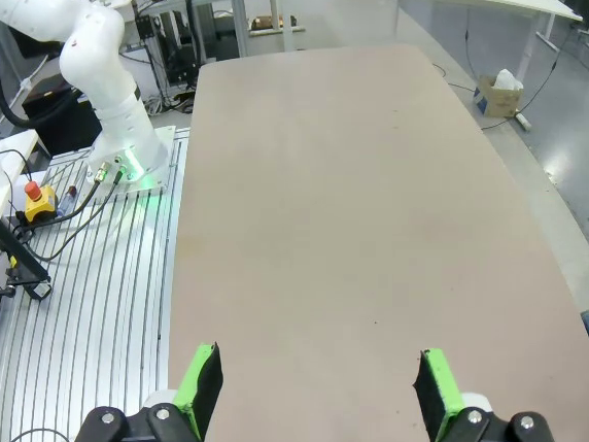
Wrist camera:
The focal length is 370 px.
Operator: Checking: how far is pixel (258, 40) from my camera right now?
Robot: Estimated at 293 centimeters.
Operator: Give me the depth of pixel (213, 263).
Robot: It's 53 centimeters away.
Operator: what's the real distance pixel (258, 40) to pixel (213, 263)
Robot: Close to 290 centimeters.
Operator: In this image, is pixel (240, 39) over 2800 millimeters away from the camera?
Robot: nope
